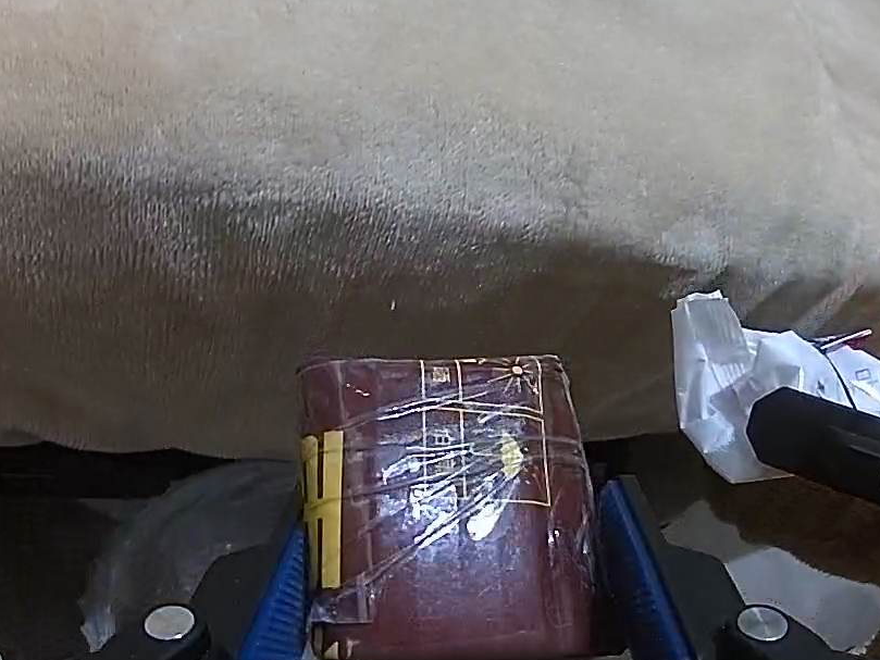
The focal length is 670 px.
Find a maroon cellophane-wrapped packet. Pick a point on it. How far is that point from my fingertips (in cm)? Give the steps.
Where the fingertips would meet: pixel (470, 507), depth ≈ 13.1 cm
Maroon cellophane-wrapped packet: pixel (457, 510), depth ≈ 10.0 cm
Forward = object depth − fingertip depth = 10.0 − 13.1 = -3.1 cm
Right of the fingertips ≈ -0.2 cm
Down from the fingertips ≈ -0.8 cm
Total distance = √(forward² + right² + down²) = √((-3.1)² + (-0.2)² + (-0.8)²) = 3.2 cm
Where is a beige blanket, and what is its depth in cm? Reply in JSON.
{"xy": [250, 64], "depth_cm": 16.1}
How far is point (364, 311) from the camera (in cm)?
20.6
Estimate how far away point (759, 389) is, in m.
0.160
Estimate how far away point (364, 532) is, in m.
0.096
